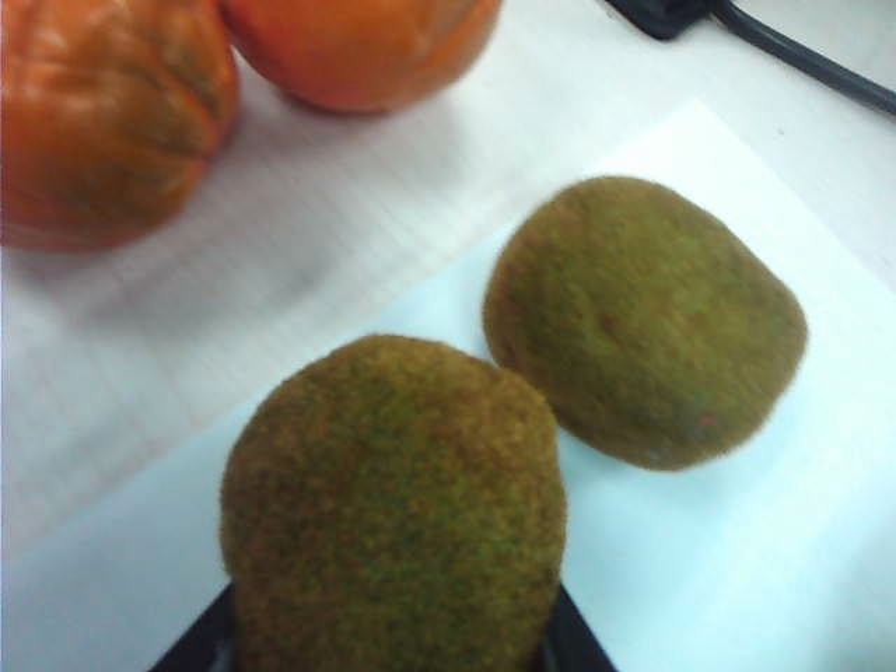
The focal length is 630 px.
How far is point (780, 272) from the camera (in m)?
0.196
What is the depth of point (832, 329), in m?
0.191
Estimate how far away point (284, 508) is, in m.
0.083
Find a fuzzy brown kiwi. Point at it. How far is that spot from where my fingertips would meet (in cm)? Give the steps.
Where the fingertips would meet: pixel (396, 581), depth ≈ 9.6 cm
Fuzzy brown kiwi: pixel (395, 511), depth ≈ 8.0 cm
Ahead = object depth − fingertip depth = 8.0 − 9.6 = -1.6 cm
Right of the fingertips ≈ 0.1 cm
Down from the fingertips ≈ -1.5 cm
Straight-line distance = √(ahead² + right² + down²) = √((-1.6)² + 0.1² + (-1.5)²) = 2.2 cm
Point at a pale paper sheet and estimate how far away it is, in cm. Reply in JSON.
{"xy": [784, 562], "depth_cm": 16.2}
